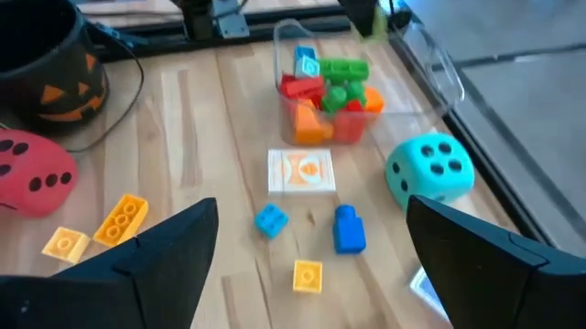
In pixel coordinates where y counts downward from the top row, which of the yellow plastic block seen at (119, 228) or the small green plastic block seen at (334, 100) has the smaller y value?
The small green plastic block
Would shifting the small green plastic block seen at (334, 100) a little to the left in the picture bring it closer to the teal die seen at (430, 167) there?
No
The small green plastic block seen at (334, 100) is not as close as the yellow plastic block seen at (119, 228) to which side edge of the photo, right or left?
Left
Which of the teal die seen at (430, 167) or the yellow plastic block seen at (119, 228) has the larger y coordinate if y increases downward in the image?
The yellow plastic block
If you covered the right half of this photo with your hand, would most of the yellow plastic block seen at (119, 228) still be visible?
Yes
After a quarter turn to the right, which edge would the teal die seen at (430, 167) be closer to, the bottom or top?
Bottom
